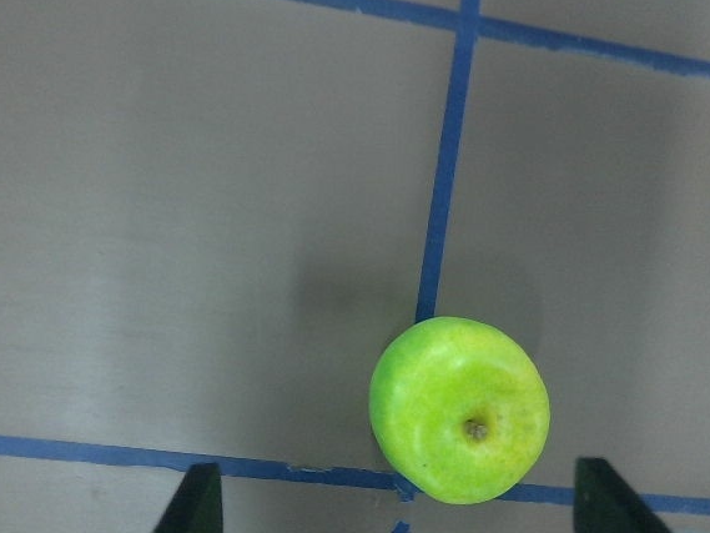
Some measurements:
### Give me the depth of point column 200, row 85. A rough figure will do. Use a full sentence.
The picture puts point column 200, row 85 at a depth of 280 millimeters.

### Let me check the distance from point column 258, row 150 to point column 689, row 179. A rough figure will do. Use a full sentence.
The vector from point column 258, row 150 to point column 689, row 179 has a length of 229 millimeters.

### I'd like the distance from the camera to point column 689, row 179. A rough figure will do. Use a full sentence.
The camera is separated from point column 689, row 179 by 312 millimeters.

